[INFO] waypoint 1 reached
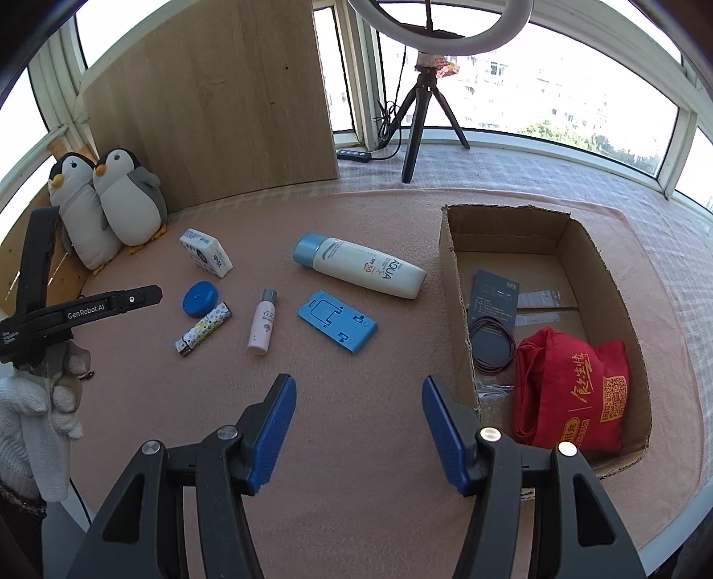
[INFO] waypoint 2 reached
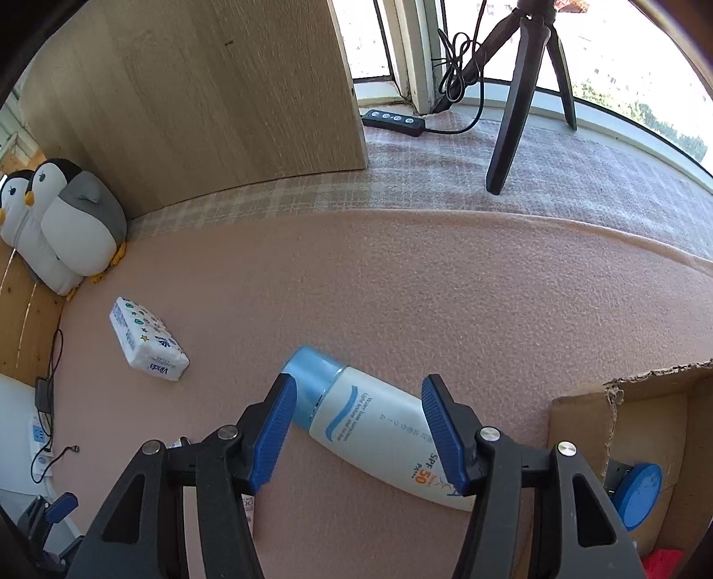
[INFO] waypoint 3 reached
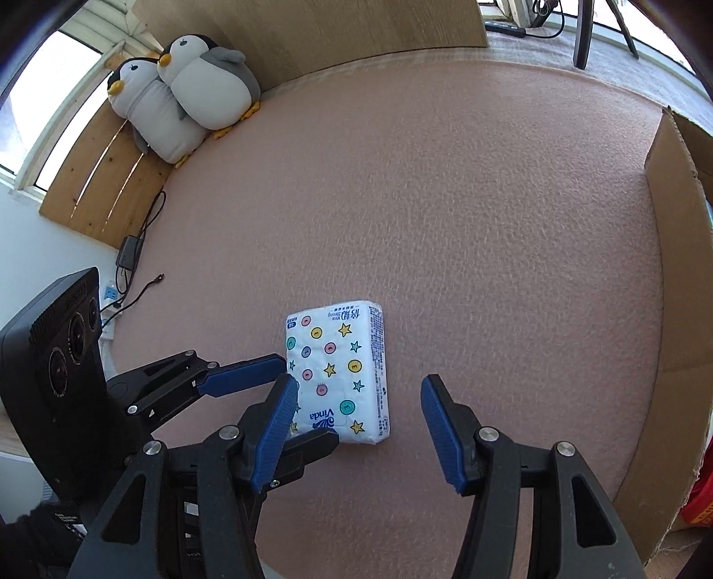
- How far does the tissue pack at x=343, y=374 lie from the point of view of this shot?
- The camera is 5.4 in from the tissue pack at x=343, y=374.
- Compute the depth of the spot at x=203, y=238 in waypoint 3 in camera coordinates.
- That's 11.1 in.
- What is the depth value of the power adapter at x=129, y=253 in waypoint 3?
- Approximately 15.4 in.
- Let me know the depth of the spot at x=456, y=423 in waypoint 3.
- I'd estimate 3.2 in.
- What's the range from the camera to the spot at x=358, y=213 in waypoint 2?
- 7.9 in or so.
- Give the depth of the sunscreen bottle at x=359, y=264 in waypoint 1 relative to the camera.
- 10.7 in, roughly.
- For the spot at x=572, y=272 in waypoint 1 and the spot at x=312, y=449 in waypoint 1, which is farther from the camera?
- The spot at x=572, y=272 in waypoint 1 is deeper.
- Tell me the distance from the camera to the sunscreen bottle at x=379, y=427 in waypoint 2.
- About 4.8 in from the camera.
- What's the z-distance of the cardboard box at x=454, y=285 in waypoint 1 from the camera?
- Looks like 8.2 in.
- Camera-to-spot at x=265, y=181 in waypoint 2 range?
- I'd estimate 9.9 in.
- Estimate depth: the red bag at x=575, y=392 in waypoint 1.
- Looks like 5.8 in.
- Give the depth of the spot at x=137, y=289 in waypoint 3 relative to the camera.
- Approximately 14.5 in.
